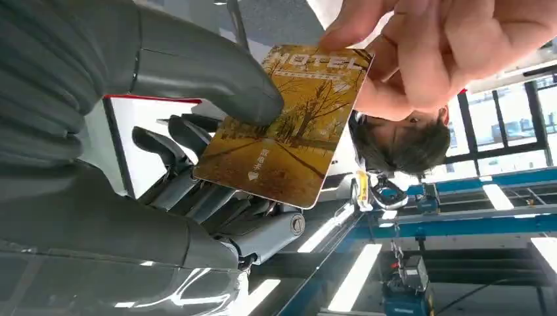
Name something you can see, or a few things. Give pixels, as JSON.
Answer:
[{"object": "card", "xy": [287, 131]}]

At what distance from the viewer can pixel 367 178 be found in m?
1.935

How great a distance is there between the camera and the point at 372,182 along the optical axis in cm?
196.3
